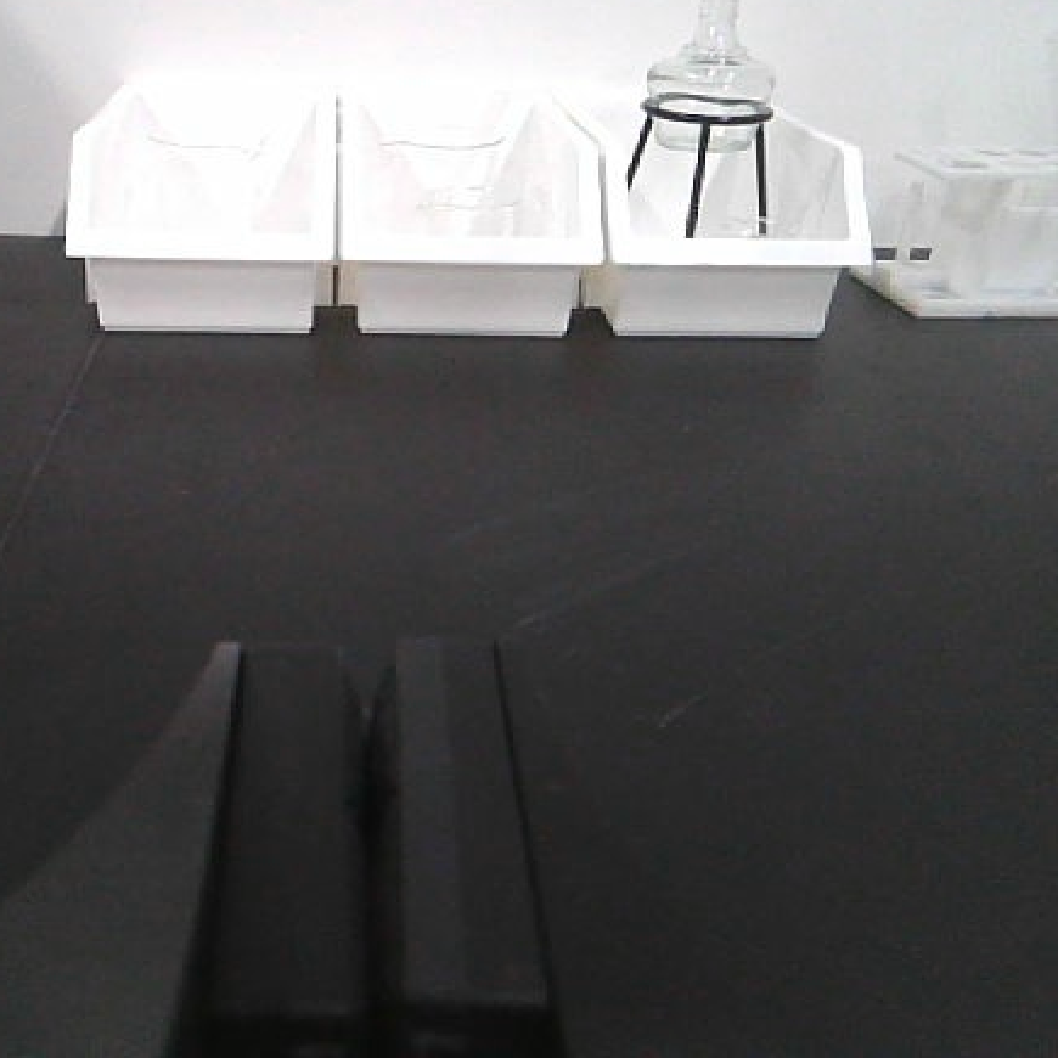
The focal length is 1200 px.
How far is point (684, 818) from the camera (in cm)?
35.4
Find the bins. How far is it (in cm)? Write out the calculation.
Location: (458, 280)
Opposite edges: (339, 214), (597, 214)
Size in the image = 597 − 339 = 258 px
Physical size ≈ 15.0 cm
Distance from the camera = focal length × physical size ÷ size in the image = 1200 × 15.0 ÷ 258 = 69.8 cm
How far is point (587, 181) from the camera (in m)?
0.706
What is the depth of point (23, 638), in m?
0.426
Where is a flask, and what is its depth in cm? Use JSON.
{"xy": [708, 81], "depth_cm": 71.6}
